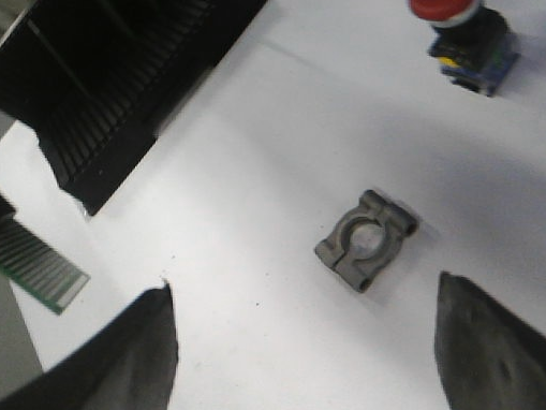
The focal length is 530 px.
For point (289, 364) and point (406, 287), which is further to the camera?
point (289, 364)

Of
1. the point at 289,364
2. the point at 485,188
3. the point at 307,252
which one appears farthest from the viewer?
the point at 307,252

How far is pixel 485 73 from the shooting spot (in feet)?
0.942

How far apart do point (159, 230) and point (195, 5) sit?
20.3cm

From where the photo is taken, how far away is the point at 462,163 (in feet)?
0.973

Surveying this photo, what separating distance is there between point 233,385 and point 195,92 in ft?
0.848

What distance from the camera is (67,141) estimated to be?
50.5cm

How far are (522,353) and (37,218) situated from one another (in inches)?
20.73

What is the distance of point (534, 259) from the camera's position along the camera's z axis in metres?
0.256

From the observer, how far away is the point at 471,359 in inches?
3.78

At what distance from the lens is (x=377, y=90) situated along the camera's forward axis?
1.160 ft

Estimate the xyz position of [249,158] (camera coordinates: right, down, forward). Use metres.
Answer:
(-0.018, -0.035, 0.400)

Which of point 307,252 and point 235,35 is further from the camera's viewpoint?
point 235,35

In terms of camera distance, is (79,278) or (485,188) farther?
(485,188)

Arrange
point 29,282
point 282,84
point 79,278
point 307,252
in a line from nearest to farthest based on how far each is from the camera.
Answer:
point 29,282, point 79,278, point 307,252, point 282,84

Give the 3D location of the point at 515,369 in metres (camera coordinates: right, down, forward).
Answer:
(0.036, 0.024, 0.079)

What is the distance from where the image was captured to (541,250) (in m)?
0.256

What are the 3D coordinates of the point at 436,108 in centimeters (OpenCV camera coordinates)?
(10.1, -5.9, 32.1)

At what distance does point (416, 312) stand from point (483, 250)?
47mm

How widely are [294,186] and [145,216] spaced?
144 mm

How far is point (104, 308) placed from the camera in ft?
1.381

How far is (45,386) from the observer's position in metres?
0.080

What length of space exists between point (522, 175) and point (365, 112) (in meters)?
0.114
